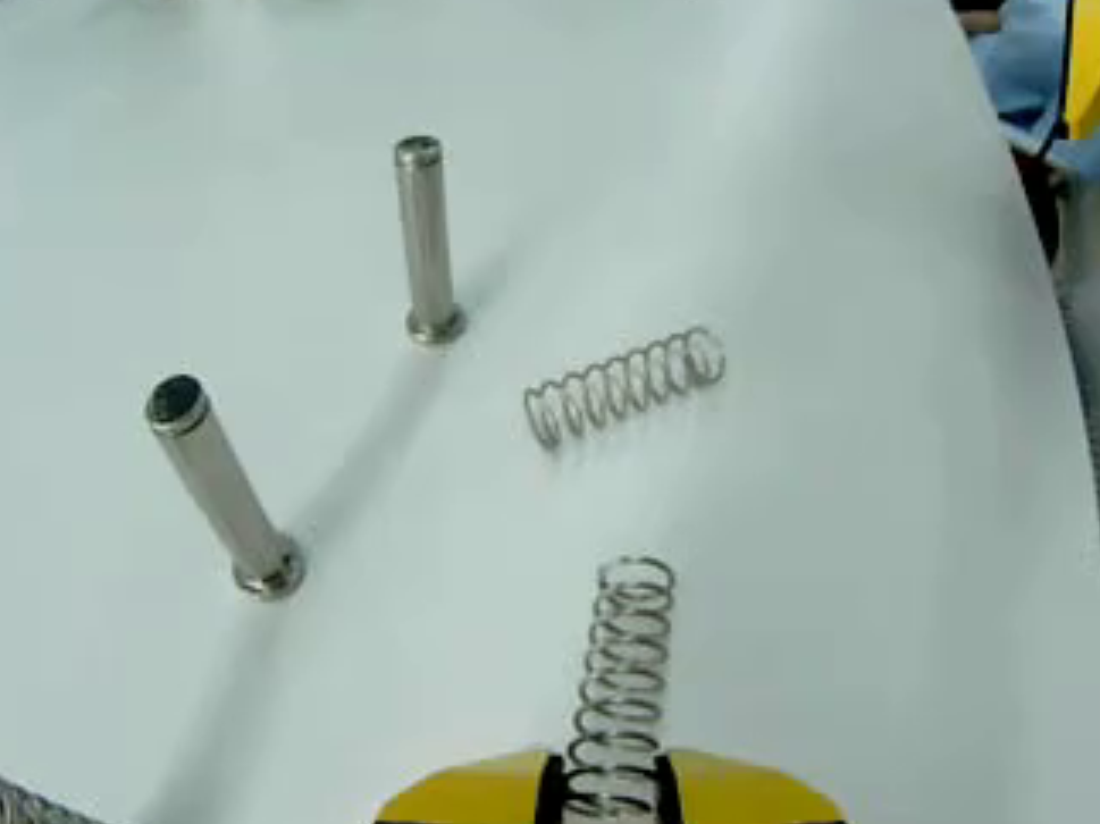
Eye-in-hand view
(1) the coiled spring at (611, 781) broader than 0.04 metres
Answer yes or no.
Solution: No
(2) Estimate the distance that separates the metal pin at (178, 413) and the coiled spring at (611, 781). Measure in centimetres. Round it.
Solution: They're about 10 centimetres apart.
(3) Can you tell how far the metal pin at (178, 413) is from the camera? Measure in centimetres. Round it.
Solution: I'd estimate 10 centimetres.
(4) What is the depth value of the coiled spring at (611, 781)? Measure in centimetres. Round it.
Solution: 13 centimetres or so.
